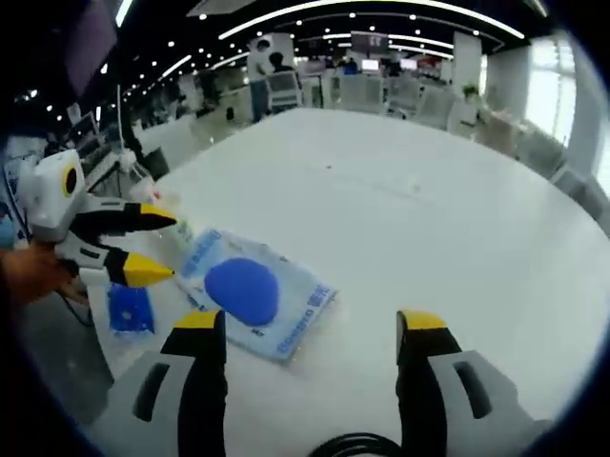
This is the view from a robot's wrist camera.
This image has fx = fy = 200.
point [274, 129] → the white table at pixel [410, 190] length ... 56.8 cm
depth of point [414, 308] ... 20.1 cm
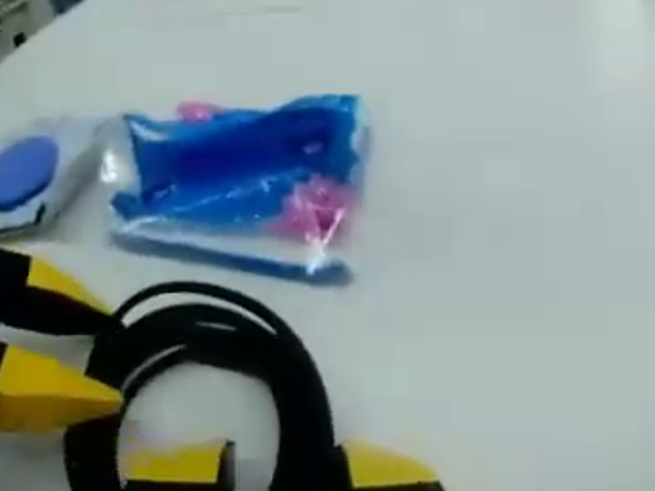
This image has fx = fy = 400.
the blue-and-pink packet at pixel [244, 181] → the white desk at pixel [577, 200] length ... 16.6 cm
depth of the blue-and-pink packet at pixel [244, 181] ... 18.4 cm
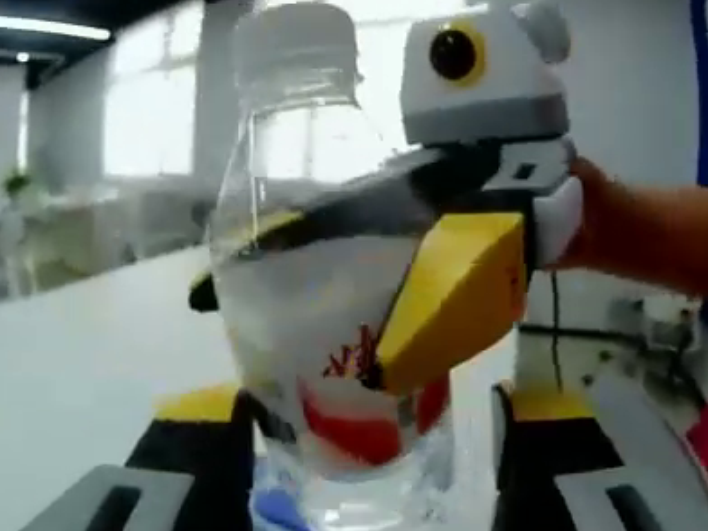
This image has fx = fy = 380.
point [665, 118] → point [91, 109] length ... 580.2 cm
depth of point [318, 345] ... 8.0 cm
